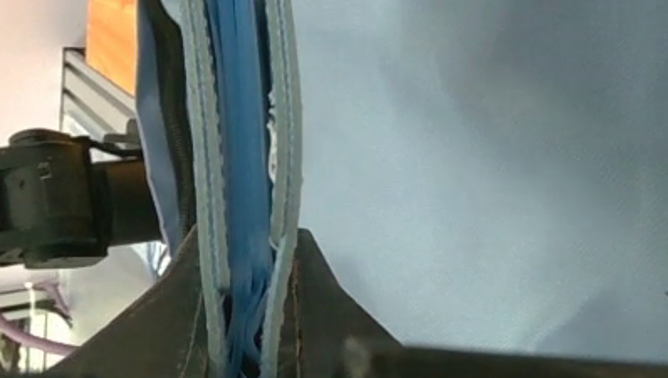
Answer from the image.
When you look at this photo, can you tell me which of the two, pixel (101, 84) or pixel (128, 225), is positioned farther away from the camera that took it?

Farther: pixel (101, 84)

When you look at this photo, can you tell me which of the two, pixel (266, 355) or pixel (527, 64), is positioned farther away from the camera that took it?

Farther: pixel (527, 64)

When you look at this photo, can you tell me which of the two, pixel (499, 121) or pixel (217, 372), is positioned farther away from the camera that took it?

Farther: pixel (499, 121)

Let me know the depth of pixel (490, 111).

Looks like 19.7 cm.

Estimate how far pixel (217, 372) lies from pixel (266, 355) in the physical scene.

They're about 0.7 cm apart.

